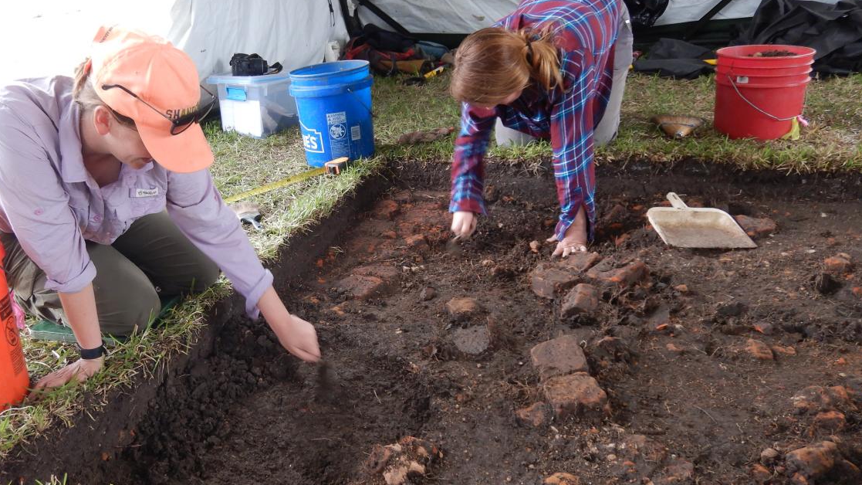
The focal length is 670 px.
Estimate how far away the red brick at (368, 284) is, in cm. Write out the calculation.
Edges: (337, 290), (398, 271)
True size ≈ 27.4 cm
Size in the image = √((398 − 337)² + (290 − 271)²) = 64 px
Distance = focal length × true size / size in the image = 670 × 27.4 / 64 = 286.8 cm
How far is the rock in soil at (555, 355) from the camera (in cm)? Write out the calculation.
Edges: (531, 363), (583, 351)
True size ≈ 17.0 cm
Size in the image = √((583 − 531)² + (363 − 351)²) = 53 px
Distance = focal length × true size / size in the image = 670 × 17.0 / 53 = 214.9 cm
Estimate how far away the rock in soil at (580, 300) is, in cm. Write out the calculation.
Edges: (560, 304), (599, 304)
True size ≈ 14.0 cm
Size in the image = 599 − 560 = 39 px
Distance = focal length × true size / size in the image = 670 × 14.0 / 39 = 240.5 cm
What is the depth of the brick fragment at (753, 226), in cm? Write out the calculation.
Edges: (735, 220), (777, 224)
True size ≈ 18.3 cm
Size in the image = √((777 − 735)² + (224 − 220)²) = 42 px
Distance = focal length × true size / size in the image = 670 × 18.3 / 42 = 291.9 cm
